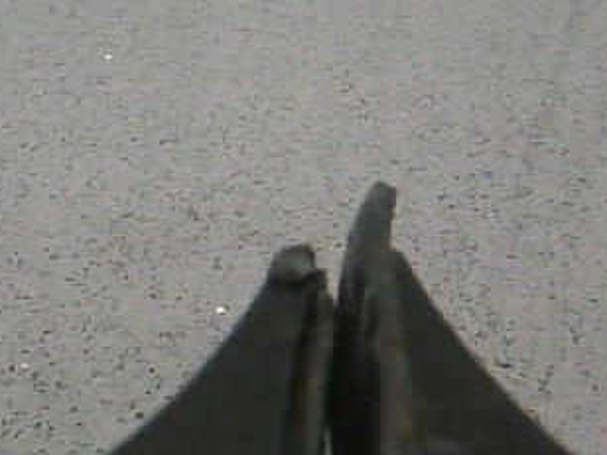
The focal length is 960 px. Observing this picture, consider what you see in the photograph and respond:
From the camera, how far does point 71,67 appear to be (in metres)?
0.542

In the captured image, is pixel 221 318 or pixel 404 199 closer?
pixel 221 318

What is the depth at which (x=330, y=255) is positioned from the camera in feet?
1.337

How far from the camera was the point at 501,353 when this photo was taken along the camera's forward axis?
360mm

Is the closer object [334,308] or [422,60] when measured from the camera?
[334,308]

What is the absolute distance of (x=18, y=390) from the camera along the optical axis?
0.353 m

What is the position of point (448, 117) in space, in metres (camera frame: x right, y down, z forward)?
(0.075, -0.057, 0.494)

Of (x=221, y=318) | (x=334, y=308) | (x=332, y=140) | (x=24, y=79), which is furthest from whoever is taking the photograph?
(x=24, y=79)

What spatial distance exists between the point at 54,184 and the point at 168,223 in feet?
0.210

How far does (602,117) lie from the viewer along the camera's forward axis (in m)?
0.491

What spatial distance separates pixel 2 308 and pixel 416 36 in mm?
295

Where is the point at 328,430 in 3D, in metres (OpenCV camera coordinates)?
(0.003, 0.022, 0.111)

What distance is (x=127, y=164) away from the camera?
1.523 ft

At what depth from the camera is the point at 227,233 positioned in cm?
42.1

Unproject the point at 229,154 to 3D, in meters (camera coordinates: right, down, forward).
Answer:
(-0.036, -0.035, 0.469)

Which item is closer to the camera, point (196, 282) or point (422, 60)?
point (196, 282)

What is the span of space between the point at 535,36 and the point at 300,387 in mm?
512

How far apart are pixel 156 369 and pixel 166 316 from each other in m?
0.027

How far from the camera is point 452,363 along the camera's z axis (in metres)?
0.092

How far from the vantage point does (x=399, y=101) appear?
1.664 feet

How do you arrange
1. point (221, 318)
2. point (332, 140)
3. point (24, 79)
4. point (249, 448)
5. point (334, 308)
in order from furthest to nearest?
point (24, 79) → point (332, 140) → point (221, 318) → point (334, 308) → point (249, 448)

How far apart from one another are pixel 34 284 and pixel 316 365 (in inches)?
12.33

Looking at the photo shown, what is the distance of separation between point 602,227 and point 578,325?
6.5 cm
